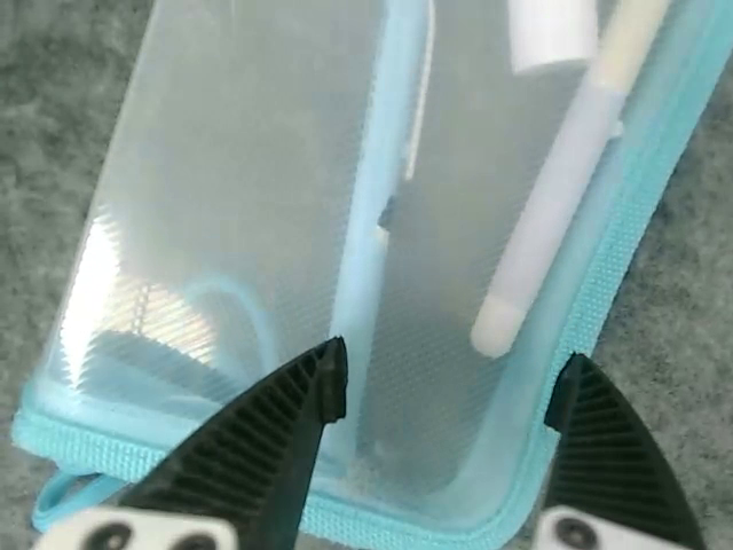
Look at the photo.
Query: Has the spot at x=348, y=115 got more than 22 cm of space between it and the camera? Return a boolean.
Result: false
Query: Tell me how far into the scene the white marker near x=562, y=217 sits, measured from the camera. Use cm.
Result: The white marker near x=562, y=217 sits 14.2 cm from the camera.
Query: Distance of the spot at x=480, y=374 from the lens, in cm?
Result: The spot at x=480, y=374 appears at a camera distance of 14.9 cm.
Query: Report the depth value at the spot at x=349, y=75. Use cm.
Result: Looking through the camera, the spot at x=349, y=75 is about 13.2 cm away.
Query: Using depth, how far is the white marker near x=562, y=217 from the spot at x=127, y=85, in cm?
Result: The actual distance between the white marker near x=562, y=217 and the spot at x=127, y=85 is close to 11.8 cm.
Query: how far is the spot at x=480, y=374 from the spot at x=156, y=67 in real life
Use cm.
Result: As the crow flies, the spot at x=156, y=67 to the spot at x=480, y=374 is 11.8 cm.
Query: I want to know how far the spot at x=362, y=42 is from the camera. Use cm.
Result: The spot at x=362, y=42 is at a depth of 13.1 cm.
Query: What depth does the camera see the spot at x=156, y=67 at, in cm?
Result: The spot at x=156, y=67 has a depth from the camera of 12.8 cm.
